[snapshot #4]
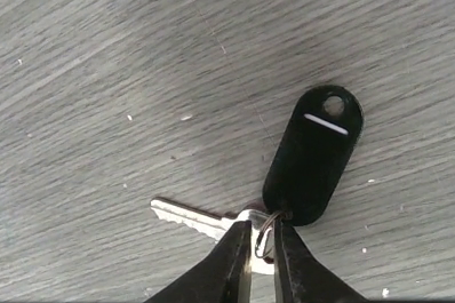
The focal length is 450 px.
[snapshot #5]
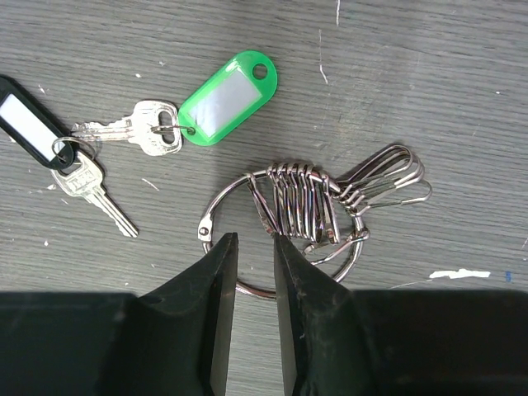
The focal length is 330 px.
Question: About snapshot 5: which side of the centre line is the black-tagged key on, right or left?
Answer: Left.

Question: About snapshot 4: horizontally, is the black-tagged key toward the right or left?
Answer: Right.

